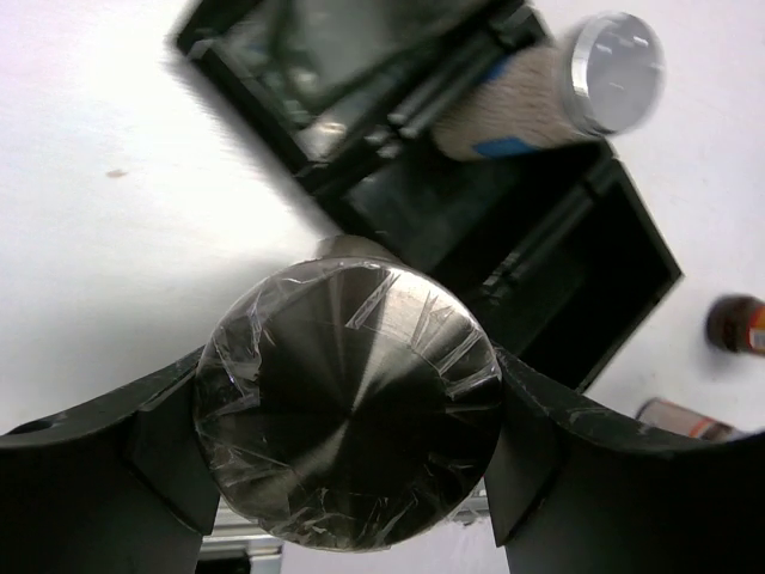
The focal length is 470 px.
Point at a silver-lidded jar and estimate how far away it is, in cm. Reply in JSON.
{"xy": [586, 86], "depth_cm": 22.4}
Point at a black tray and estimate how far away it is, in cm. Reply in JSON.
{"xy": [545, 242], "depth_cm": 31.9}
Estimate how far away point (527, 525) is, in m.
0.092
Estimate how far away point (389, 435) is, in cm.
10.0
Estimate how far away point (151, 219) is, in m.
0.302
